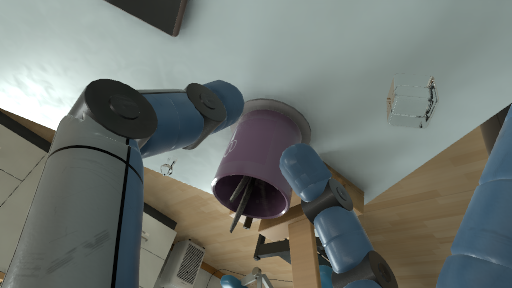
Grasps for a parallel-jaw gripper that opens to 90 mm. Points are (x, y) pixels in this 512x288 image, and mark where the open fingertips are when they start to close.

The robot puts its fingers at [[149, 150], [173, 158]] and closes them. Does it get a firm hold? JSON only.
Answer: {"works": false, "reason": "finger_hits_object"}

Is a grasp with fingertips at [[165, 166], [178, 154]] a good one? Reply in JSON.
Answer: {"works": true}

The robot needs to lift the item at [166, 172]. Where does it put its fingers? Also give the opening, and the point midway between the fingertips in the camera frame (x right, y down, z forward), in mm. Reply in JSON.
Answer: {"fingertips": [[158, 154], [184, 166]], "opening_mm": 44, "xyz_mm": [-130, 25, 496]}

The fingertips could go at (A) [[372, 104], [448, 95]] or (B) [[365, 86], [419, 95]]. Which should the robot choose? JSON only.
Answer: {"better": "A", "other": "finger_hits_object"}

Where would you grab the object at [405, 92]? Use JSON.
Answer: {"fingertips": [[377, 89], [442, 97]]}

